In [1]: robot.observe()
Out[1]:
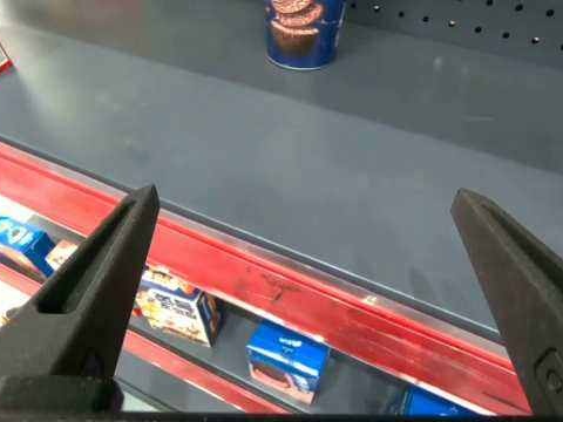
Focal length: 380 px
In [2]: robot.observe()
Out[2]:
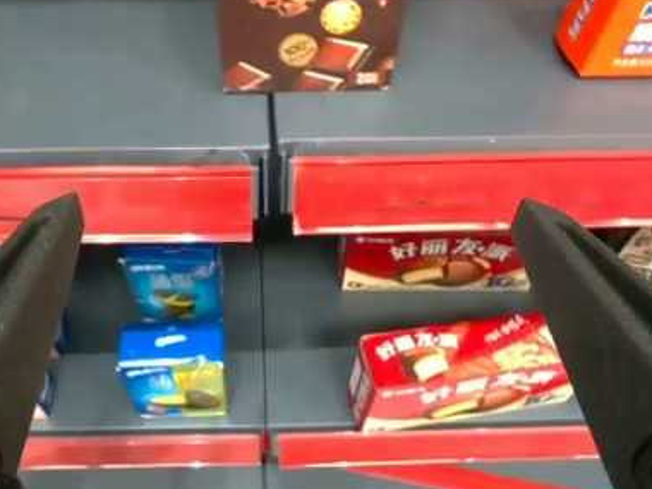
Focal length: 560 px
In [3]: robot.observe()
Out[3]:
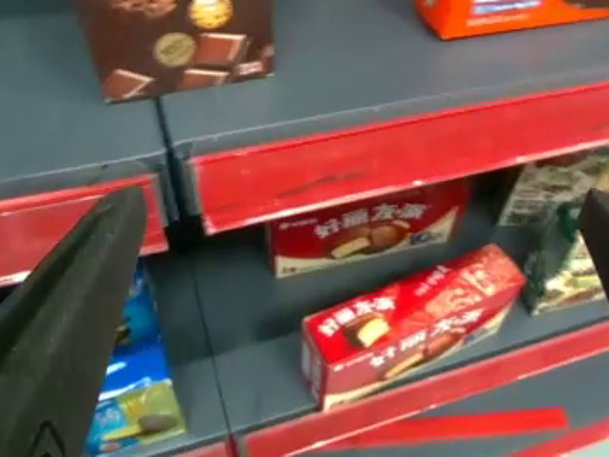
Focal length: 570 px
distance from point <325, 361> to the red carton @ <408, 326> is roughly 0.078 m
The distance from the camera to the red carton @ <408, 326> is 0.490 m.
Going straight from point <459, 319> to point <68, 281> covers 0.464 m.
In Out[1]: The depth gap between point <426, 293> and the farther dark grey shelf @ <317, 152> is 0.070 m.
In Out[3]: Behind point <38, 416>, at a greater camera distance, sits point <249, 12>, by 0.165 m.
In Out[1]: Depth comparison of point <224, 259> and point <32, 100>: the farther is point <32, 100>.
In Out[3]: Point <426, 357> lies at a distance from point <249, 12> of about 0.392 m.
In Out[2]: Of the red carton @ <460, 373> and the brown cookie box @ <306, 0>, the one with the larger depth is the red carton.
